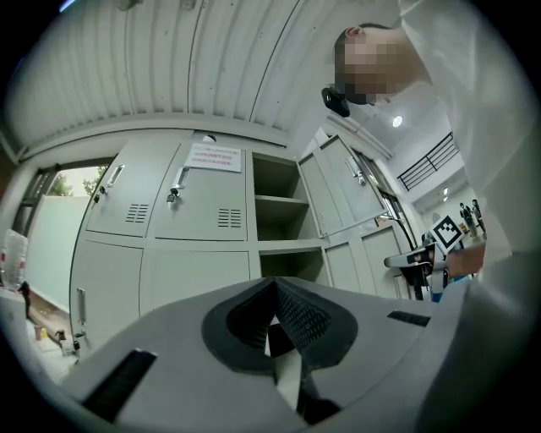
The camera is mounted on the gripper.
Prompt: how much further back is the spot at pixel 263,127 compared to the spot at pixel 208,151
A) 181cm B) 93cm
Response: B

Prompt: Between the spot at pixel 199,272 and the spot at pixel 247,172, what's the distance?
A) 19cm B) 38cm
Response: B

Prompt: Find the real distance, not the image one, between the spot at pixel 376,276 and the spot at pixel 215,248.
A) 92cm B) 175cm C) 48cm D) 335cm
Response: C

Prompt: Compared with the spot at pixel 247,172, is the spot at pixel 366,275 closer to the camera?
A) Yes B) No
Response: A

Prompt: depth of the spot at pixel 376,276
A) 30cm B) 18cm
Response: A

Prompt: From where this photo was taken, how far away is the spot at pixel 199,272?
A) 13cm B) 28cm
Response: B

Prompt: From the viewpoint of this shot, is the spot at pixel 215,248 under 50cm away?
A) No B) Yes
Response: B

